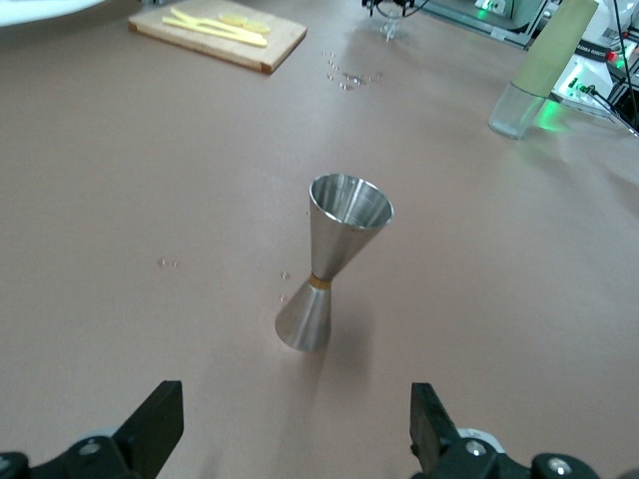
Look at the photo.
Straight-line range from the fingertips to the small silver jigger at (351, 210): 109 mm.
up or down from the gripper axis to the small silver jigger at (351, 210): Up.
